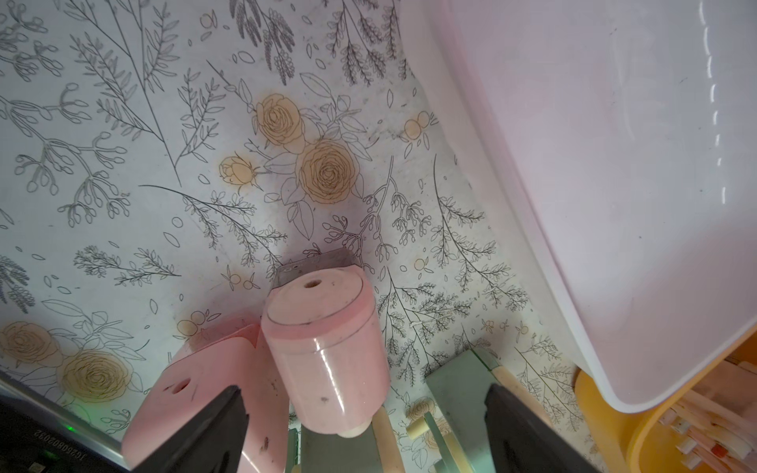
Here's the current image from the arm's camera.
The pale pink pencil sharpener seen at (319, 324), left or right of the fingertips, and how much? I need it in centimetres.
left 2.0
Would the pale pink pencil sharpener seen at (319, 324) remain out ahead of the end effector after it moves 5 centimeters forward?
No.
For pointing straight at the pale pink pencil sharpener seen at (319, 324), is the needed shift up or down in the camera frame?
up
